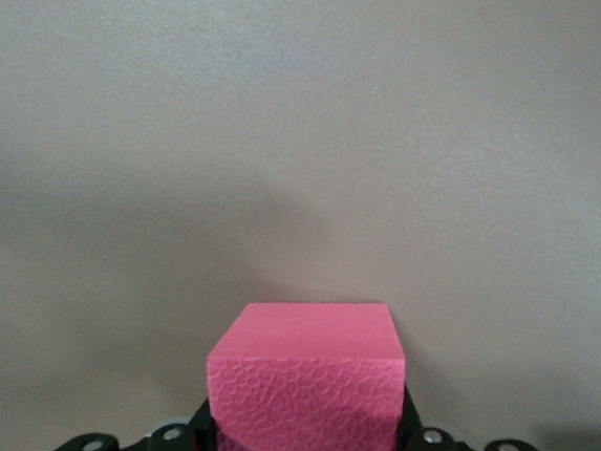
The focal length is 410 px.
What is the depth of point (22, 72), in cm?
16.3
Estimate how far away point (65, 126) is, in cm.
16.6
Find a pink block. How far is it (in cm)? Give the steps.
Pixel: (306, 378)
Edge pixels: (210, 403), (402, 403)
Apparent size = 402 - 210 = 192 px
Actual size: about 5.7 cm
Depth = focal length * actual size / apparent size = 410 * 5.7 / 192 = 12.2 cm
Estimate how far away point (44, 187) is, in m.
0.169
